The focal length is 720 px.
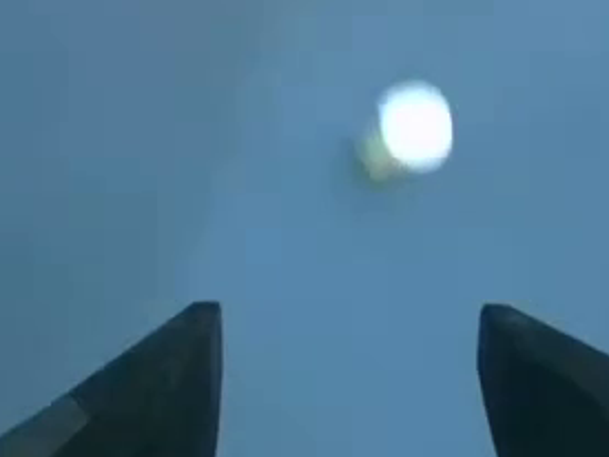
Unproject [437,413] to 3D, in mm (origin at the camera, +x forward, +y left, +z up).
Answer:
(320, -58, -81)

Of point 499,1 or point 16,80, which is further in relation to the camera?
point 499,1

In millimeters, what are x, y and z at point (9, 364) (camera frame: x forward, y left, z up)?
(293, 121, -56)

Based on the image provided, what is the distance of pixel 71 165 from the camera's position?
30.1 centimetres

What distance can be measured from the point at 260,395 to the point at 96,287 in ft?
0.27

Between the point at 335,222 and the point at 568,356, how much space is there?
0.760 ft

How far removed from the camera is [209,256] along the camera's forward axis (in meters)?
0.31

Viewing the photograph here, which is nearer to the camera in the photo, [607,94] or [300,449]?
[300,449]

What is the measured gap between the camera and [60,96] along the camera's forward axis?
0.989ft

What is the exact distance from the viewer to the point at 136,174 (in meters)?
0.30

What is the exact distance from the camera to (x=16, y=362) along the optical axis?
0.29 m

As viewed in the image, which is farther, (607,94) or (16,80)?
(607,94)

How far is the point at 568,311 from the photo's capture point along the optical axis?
0.33m

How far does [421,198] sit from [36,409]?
0.19 metres

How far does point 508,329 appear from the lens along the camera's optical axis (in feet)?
0.32

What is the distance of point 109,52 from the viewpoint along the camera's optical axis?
30.6 centimetres

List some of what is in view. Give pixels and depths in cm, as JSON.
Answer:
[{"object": "pale yellow bottle", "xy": [410, 131], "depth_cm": 26.4}]
